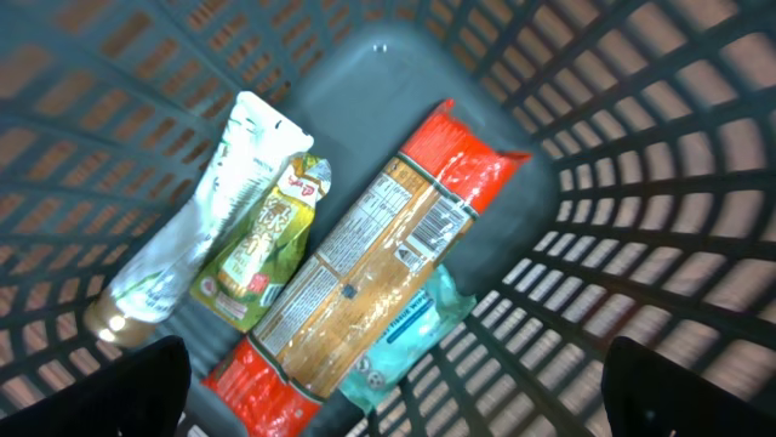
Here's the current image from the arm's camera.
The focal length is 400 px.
In which direction and by how much should the end effector translate sideways to align with the packet at <240, 281>? Measure in cm.

left 10.6 cm

How far does the TCP still need to travel forward to reach the level of the packet at <240, 281>? Measure in cm.

16.2 cm

Give the along-axis distance from the fingertip plane to the basket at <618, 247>. Measure in cm.

13.3 cm

How far do I shift left or right to line up with the basket? Measure in cm.

right 13.8 cm

